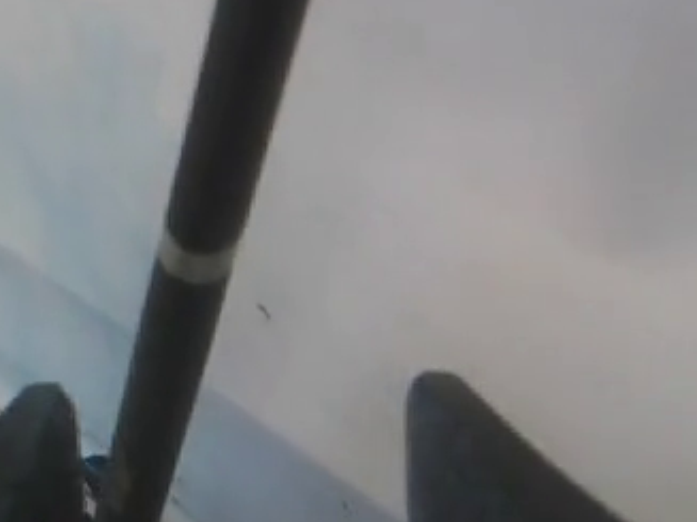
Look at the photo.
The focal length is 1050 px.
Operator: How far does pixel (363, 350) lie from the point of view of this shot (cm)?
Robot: about 16.9 centimetres
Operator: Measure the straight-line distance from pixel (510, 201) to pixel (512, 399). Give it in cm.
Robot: about 3.3 centimetres
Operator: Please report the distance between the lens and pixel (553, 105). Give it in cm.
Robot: about 13.2 centimetres
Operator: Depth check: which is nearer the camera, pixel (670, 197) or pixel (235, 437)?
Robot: pixel (670, 197)
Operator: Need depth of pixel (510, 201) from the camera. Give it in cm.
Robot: about 14.2 centimetres
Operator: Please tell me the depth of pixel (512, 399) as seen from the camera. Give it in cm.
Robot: about 15.9 centimetres
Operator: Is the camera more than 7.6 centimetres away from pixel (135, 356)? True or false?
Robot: true
